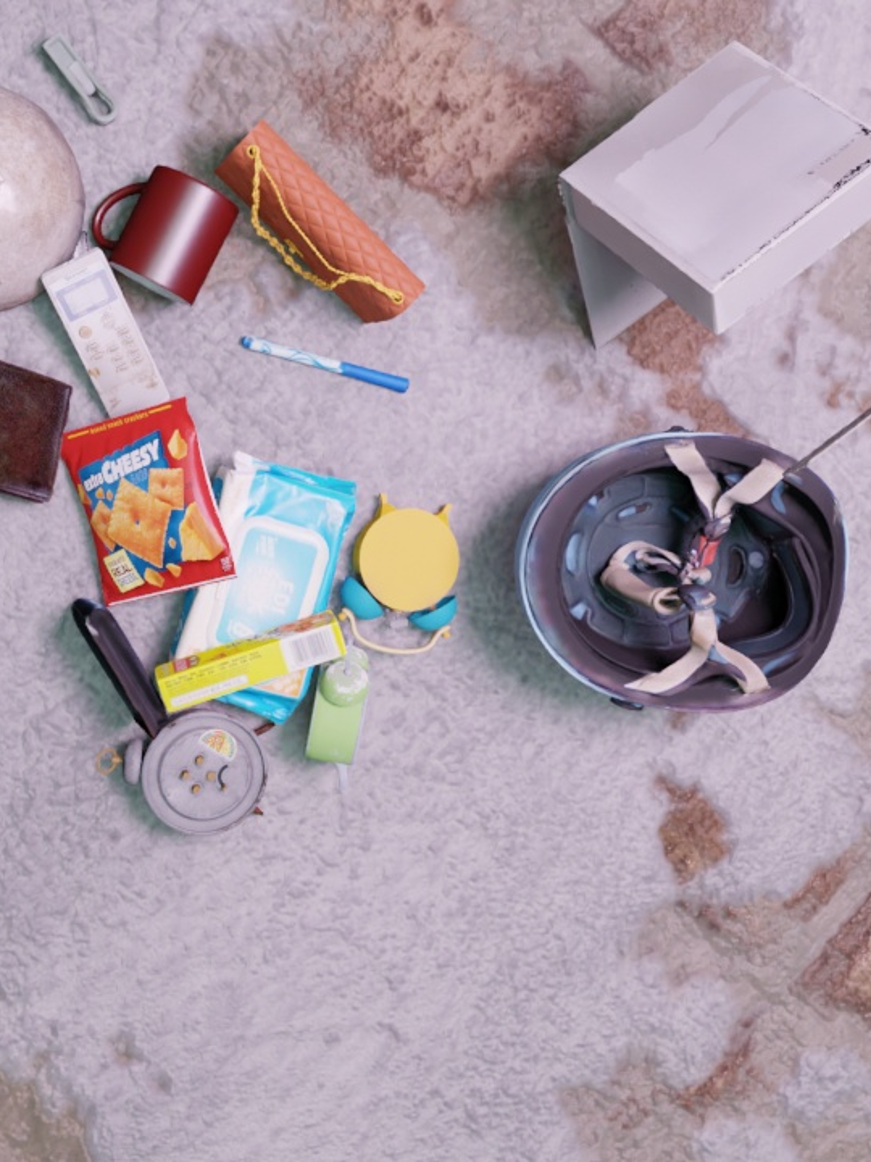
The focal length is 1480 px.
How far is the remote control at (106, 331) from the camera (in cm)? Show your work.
Edges: (69, 259), (142, 409)
Actual size parallel to the image plane ≈ 12.9 cm
Size in pixels = √((142 − 69)² + (409 − 259)²) = 167 px
Depth = focal length × actual size / size in pixels = 1480 × 12.9 / 167 = 114.3 cm
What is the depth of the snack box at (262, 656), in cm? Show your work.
Edges: (159, 692), (342, 632)
Actual size parallel to the image plane ≈ 15.1 cm
Size in pixels = √((342 − 159)² + (692 − 632)²) = 193 px
Depth = focal length × actual size / size in pixels = 1480 × 15.1 / 193 = 115.8 cm
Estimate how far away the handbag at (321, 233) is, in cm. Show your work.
Edges: (232, 146), (398, 315)
Actual size parallel to the image plane ≈ 18.2 cm
Size in pixels = √((398 − 232)² + (315 − 146)²) = 237 px
Depth = focal length × actual size / size in pixels = 1480 × 18.2 / 237 = 113.7 cm
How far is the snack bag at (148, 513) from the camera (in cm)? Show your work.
Edges: (120, 416), (169, 593)
Actual size parallel to the image plane ≈ 14.4 cm
Size in pixels = √((169 − 120)² + (593 − 416)²) = 184 px
Depth = focal length × actual size / size in pixels = 1480 × 14.4 / 184 = 115.8 cm
